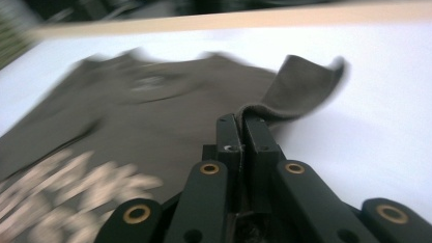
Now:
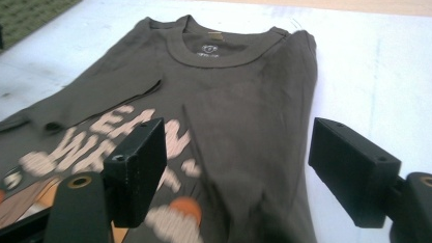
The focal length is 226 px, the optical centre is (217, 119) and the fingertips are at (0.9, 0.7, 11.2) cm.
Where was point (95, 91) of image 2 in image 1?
[29, 141]
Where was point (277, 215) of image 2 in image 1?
out of view
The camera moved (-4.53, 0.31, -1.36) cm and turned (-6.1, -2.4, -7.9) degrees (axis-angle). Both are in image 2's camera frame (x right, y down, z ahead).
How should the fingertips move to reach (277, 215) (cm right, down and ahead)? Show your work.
In image 1: out of view, so can't triangulate
Depth ≈ 12.6 cm
Right of the camera = (x − centre x) × depth / focal length = (277 − 217) × 12.6 / 226 = 3.3 cm
Down from the camera = (y − centre y) × depth / focal length = (215 − 119) × 12.6 / 226 = 5.4 cm
Offset = (right, down, depth) − fingertips = (3.3, 5.4, 12.6) − (0.9, 0.7, 11.2) = (2.4, 4.7, 1.4) cm
Between the fingers? no
